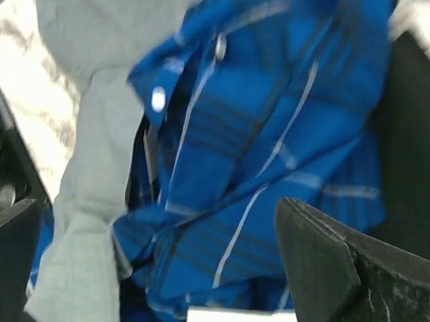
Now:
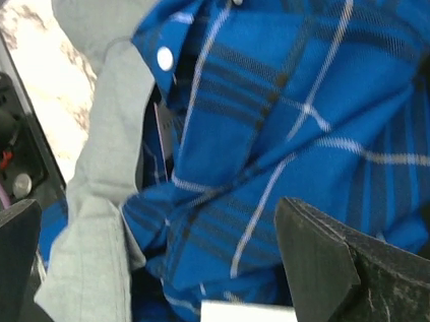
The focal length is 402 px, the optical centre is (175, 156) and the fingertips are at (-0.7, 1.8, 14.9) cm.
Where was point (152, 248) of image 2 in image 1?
[139, 260]
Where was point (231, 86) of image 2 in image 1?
[215, 128]
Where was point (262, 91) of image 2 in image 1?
[241, 134]
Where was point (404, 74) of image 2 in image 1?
[354, 127]
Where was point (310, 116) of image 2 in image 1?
[279, 156]
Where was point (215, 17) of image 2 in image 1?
[203, 70]
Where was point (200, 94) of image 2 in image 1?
[190, 133]
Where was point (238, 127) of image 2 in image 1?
[220, 161]
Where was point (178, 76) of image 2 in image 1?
[168, 112]
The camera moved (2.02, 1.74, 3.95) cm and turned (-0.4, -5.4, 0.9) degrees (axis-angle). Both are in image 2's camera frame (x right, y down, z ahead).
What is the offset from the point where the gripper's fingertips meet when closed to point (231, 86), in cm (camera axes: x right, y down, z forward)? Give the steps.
Match in image 1: (215, 128)
Lens distortion: small
With the camera's turn undone = (215, 128) rotated by (0.4, 5.4, -0.9) degrees = (253, 124)
Parallax in y = 124 - 86 = 38 px
Pixels from centre = 124 - 156 = -32 px
Depth = (focal length * move down - pixels from centre * move ahead) / parallax = (402 * 1.74 - (-32) * 3.95) / 38 = (699.48 - (-126.4)) / 38 = 825.88 / 38 = 21.7 cm
Right of the camera = (x - centre x) * depth / focal length = (231 - 175) * 21.7 / 402 = 3.0 cm
Down from the camera = (y - centre y) * depth / focal length = (86 - 156) * 21.7 / 402 = -3.8 cm
Offset = (right, down, depth) - fingertips = (3.0, -3.8, 21.7) - (-0.7, 1.8, 14.9) = (3.7, -5.6, 6.8) cm
Between the fingers? no
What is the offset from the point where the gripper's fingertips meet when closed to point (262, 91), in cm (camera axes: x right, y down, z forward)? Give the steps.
Match in image 1: (241, 134)
Lens distortion: small
With the camera's turn undone = (241, 134) rotated by (0.4, 5.4, -0.9) degrees = (280, 129)
Parallax in y = 129 - 91 = 38 px
Pixels from centre = 129 - 156 = -27 px
Depth = (focal length * move down - pixels from centre * move ahead) / parallax = (402 * 1.74 - (-27) * 3.95) / 38 = (699.48 - (-106.65)) / 38 = 806.13 / 38 = 21.2 cm
Right of the camera = (x - centre x) * depth / focal length = (262 - 175) * 21.2 / 402 = 4.6 cm
Down from the camera = (y - centre y) * depth / focal length = (91 - 156) * 21.2 / 402 = -3.4 cm
Offset = (right, down, depth) - fingertips = (4.6, -3.4, 21.2) - (-0.7, 1.8, 14.9) = (5.3, -5.2, 6.3) cm
Between the fingers? no
